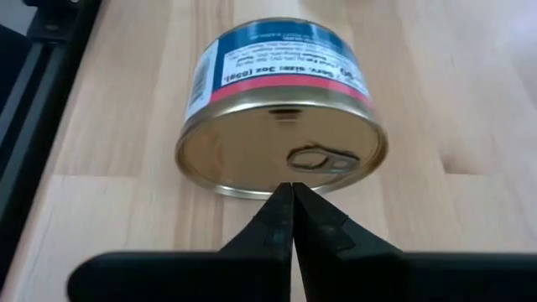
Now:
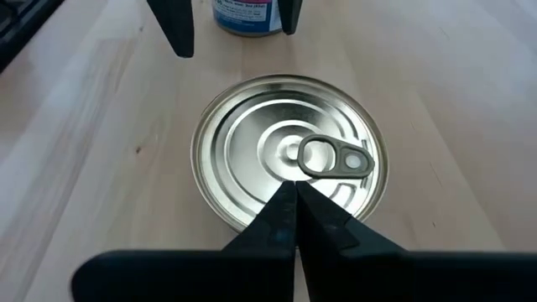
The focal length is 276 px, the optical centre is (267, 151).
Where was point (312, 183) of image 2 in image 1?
moved
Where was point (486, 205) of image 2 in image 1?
out of view
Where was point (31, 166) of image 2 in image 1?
hidden
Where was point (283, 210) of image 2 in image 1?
on the gripper
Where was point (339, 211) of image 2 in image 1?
on the gripper
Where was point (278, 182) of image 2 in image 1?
moved
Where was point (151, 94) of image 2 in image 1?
hidden
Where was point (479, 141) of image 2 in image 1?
out of view
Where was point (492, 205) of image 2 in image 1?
out of view
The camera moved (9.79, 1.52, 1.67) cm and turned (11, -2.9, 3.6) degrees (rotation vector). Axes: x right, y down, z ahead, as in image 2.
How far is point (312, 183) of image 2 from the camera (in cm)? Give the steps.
In image 1: it moved, so can't triangulate
Estimated depth ≈ 11.3 cm
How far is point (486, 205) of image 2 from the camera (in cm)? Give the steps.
In image 1: out of view, so can't triangulate
Estimated depth ≈ 15.5 cm
